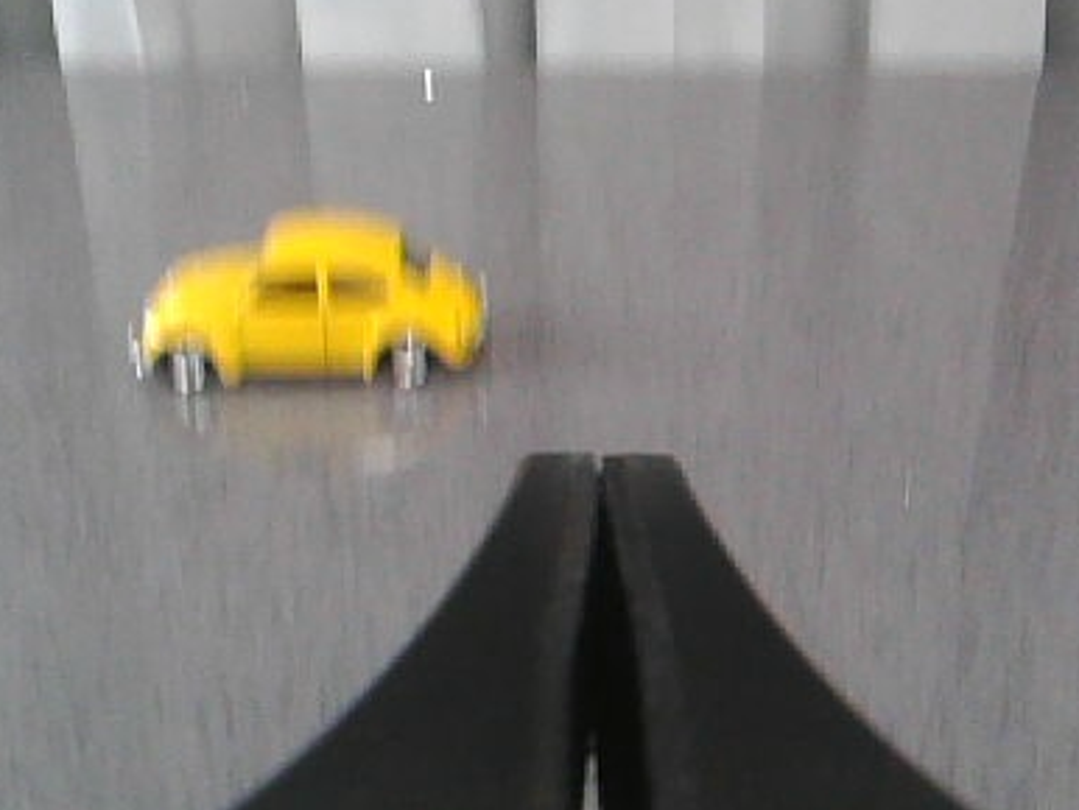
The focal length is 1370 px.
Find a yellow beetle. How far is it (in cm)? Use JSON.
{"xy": [314, 311], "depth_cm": 42.7}
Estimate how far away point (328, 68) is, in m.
0.766
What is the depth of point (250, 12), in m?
0.767
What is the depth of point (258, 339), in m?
0.427
